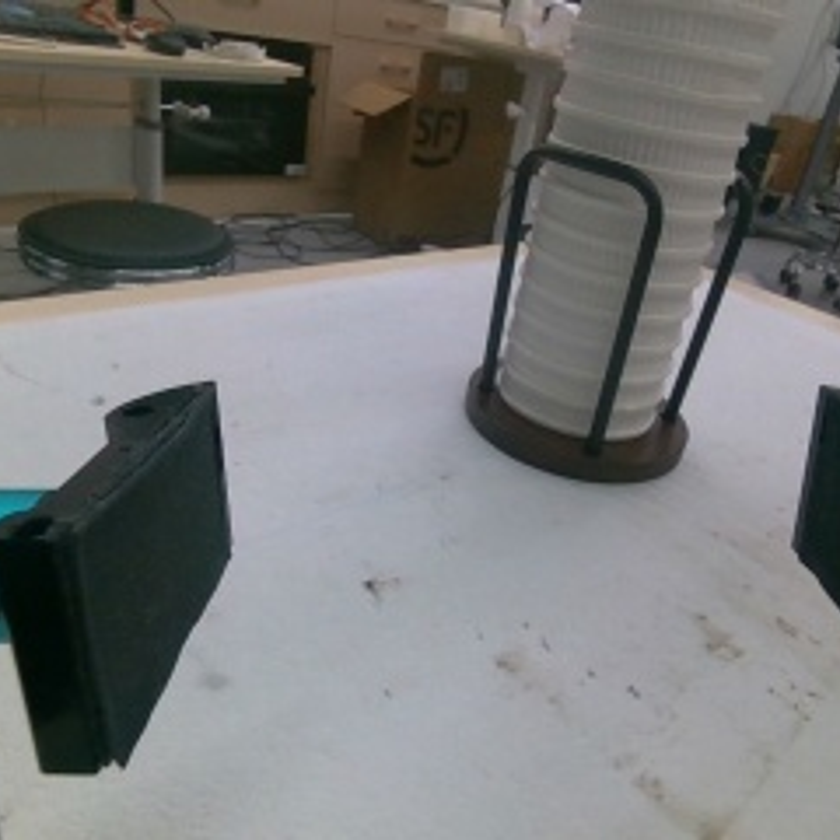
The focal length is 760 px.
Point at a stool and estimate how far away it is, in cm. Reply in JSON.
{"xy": [106, 239], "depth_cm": 113.2}
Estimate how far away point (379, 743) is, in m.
0.198
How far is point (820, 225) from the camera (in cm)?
365.4
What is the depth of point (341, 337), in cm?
42.1
